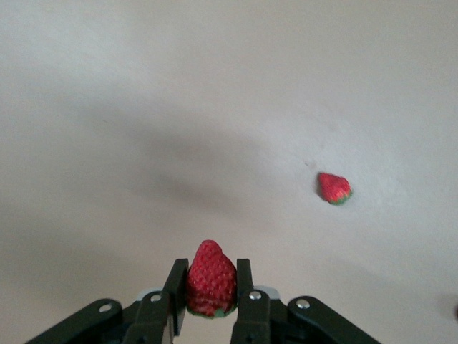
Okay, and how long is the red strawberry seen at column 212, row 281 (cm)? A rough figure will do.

Approximately 4 centimeters

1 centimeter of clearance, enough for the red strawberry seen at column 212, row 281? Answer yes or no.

No

